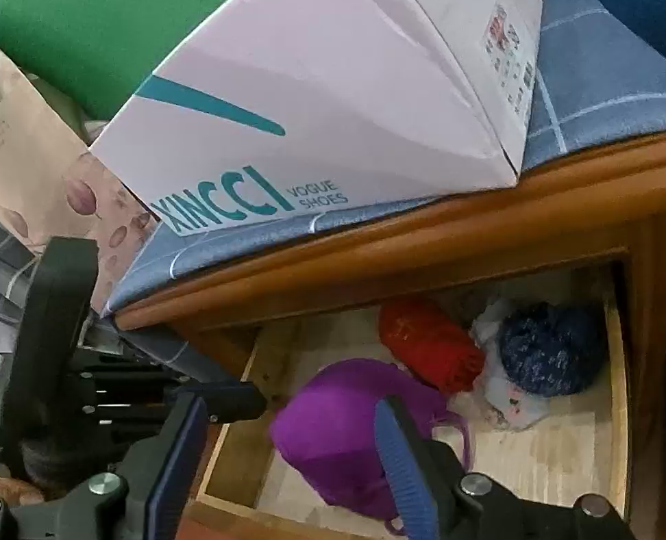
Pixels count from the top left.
Check whether the distance from the camera to point (431,530) exceeds 4 centimetres. yes
What depth would a depth sensor at the camera report for point (394,132)? Answer in a sentence. The camera sees point (394,132) at a depth of 15.7 centimetres.
What is the direct line distance between point (540,471) and point (603,81)? Answer in a sentence. A straight line from point (540,471) to point (603,81) would be 26.3 centimetres long.
Could you check if point (603,81) is closer to the camera than 7.3 centimetres? no
i need the depth for point (540,471)
Answer in a sentence. Point (540,471) appears at a camera distance of 26.3 centimetres.
what is distance of point (368,207) to the camera
Answer in a sentence. By my estimate, point (368,207) is 20.0 centimetres from the camera.
need distance point (368,207) to point (59,459)
Answer in a sentence. From point (368,207) to point (59,459) it is 19.7 centimetres.
